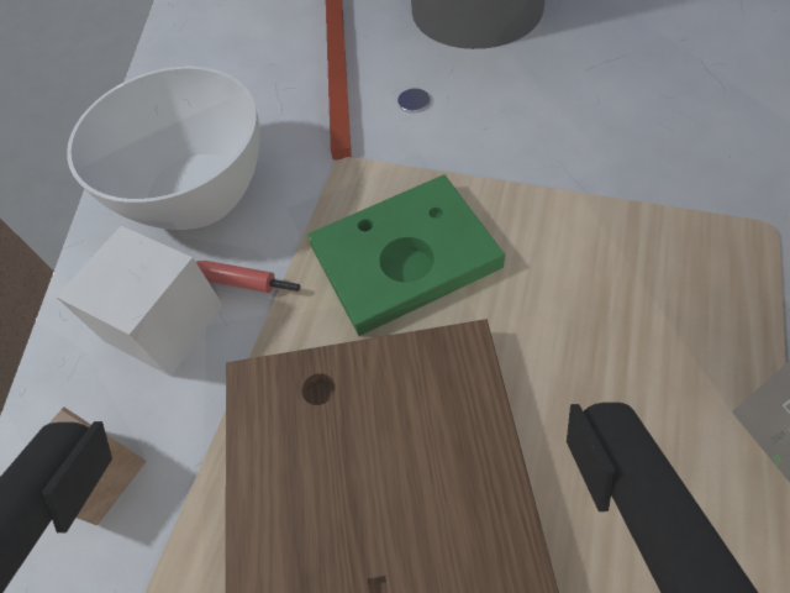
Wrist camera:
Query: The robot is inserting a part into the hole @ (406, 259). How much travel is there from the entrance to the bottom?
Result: About 0.010 m.
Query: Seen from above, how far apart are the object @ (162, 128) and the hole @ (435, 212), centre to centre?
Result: About 0.125 m.
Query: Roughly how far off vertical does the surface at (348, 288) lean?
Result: About 90 degrees.
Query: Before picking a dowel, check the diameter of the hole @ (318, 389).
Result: About 0.013 m.
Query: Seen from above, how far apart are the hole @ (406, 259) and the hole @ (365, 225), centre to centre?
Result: About 0.027 m.
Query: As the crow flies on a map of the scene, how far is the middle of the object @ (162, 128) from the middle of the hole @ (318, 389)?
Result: About 0.136 m.
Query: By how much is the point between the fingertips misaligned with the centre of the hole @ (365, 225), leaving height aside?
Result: About 0.133 m.
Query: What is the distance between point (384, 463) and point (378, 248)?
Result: About 0.096 m.
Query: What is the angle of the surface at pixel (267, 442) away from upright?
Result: About 90 degrees.
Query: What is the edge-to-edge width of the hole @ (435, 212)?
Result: About 0.007 m.
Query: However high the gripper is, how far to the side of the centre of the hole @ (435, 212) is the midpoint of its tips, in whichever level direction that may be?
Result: About 0.139 m.
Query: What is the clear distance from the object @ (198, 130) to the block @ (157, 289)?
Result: About 0.008 m.
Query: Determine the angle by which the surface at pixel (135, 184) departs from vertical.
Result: About 35 degrees.
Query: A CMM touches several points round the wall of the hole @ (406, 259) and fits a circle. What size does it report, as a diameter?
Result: About 0.024 m.
